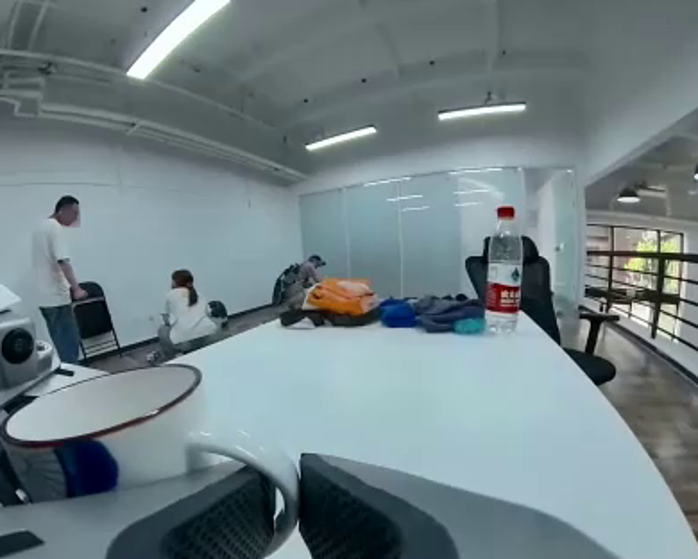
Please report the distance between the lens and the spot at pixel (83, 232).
The camera is 219.9 cm from the spot at pixel (83, 232).
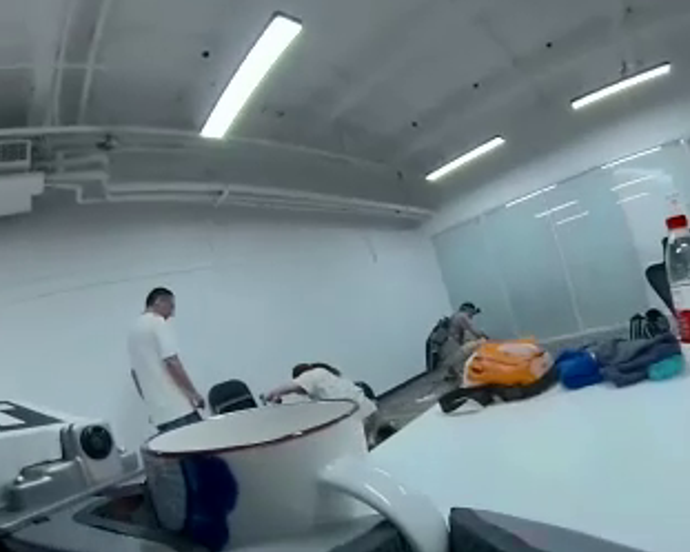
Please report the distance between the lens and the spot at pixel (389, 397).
The camera is 435.0 cm from the spot at pixel (389, 397).
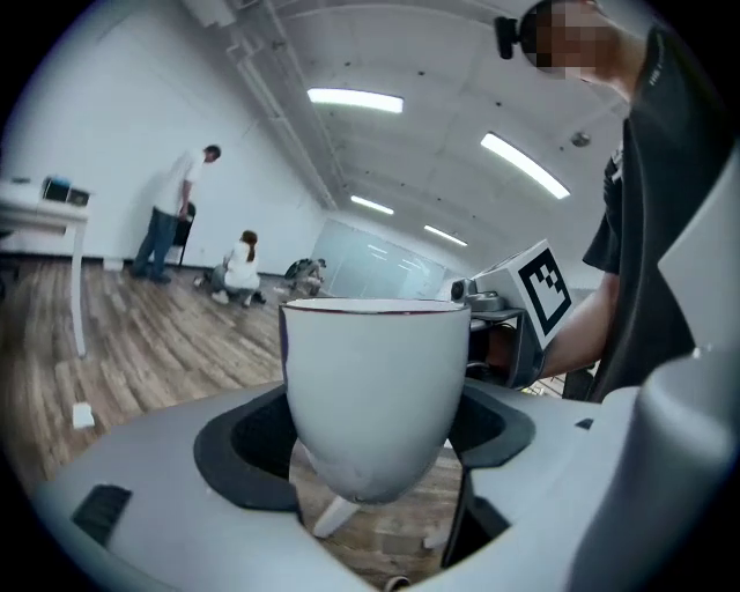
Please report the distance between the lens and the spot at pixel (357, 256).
The camera is 547.9 cm from the spot at pixel (357, 256).
